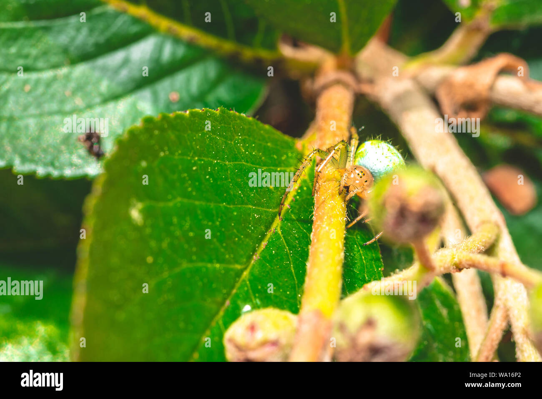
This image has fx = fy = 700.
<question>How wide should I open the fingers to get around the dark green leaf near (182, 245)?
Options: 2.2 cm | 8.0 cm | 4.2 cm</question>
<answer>2.2 cm</answer>
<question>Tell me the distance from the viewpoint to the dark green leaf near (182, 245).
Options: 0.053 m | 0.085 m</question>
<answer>0.053 m</answer>
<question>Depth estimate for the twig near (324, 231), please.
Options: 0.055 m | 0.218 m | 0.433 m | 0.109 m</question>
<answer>0.055 m</answer>
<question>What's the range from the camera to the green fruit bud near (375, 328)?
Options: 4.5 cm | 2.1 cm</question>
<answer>4.5 cm</answer>
